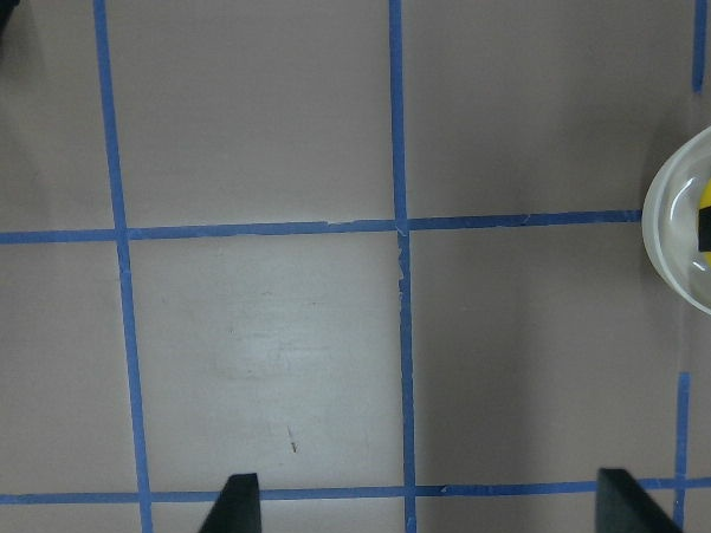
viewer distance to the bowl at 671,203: 45 cm.
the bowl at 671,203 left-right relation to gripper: Right.
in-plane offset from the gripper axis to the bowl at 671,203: Right by 22 cm, up by 9 cm.
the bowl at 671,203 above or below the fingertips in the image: Above.
